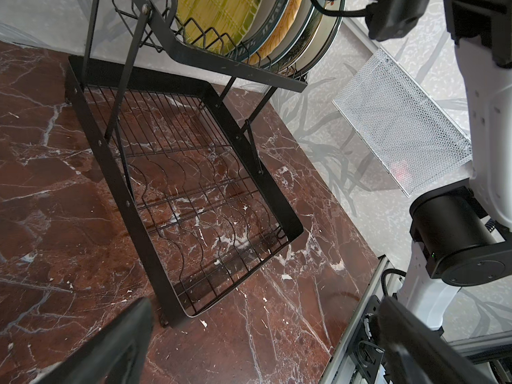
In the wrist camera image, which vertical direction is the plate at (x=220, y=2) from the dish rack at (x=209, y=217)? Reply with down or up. up
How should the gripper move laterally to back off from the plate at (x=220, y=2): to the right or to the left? right
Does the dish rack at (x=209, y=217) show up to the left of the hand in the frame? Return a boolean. True
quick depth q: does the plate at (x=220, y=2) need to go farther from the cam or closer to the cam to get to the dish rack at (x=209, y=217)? farther
